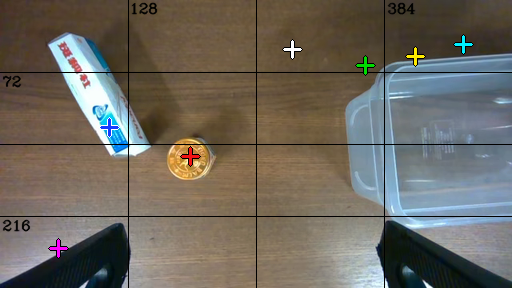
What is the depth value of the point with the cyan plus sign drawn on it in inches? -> Roughly 12 in from the viewpoint.
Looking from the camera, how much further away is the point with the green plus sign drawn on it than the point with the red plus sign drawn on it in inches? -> That's about 3 in.
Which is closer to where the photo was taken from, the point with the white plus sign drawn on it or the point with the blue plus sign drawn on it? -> Closer: the point with the blue plus sign drawn on it
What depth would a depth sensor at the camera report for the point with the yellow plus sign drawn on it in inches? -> 12 in.
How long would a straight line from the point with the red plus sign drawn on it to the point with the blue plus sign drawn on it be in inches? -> ~3 in
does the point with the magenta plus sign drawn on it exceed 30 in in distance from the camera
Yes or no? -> No
